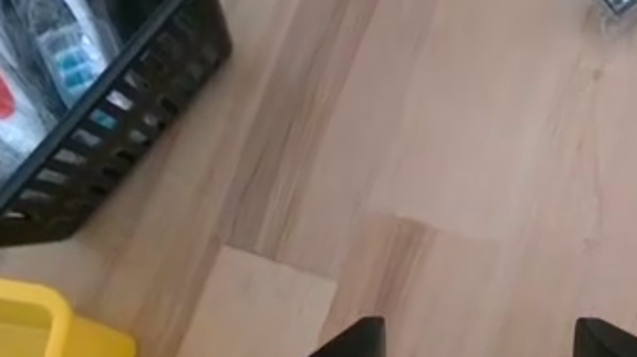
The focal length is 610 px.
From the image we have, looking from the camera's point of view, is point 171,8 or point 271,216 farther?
point 271,216

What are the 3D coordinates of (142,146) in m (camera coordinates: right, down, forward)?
(-0.055, -0.010, 0.212)

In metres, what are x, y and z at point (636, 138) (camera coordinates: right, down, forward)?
(0.100, -0.013, 0.182)

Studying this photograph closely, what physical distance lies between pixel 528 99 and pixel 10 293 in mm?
154

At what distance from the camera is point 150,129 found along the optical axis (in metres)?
0.208

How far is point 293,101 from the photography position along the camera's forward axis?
8.45 inches

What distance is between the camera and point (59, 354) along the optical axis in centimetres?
14.9

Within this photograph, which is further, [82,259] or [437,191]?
[82,259]

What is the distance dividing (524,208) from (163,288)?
11.9 centimetres

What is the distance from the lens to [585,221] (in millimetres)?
179

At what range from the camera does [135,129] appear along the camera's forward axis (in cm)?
19.9

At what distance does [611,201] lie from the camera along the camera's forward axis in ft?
0.586

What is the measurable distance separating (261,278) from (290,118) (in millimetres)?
54

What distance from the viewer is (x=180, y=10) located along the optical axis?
17.3 centimetres

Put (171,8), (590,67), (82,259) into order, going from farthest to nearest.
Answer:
(82,259) → (590,67) → (171,8)

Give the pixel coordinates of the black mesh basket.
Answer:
[104, 125]

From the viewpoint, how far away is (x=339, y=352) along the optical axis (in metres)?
0.088
